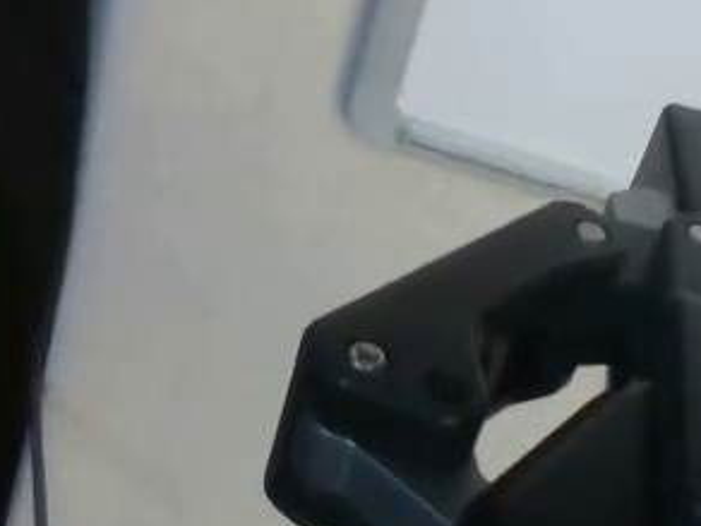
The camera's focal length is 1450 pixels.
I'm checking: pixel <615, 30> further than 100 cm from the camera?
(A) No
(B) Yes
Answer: A
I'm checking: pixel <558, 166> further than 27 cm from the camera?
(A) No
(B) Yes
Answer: B
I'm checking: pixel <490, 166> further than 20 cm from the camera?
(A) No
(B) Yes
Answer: B
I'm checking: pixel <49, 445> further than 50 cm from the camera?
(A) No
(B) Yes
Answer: B
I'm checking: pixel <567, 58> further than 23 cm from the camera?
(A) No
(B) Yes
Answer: B
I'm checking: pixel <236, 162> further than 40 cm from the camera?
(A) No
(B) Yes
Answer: B
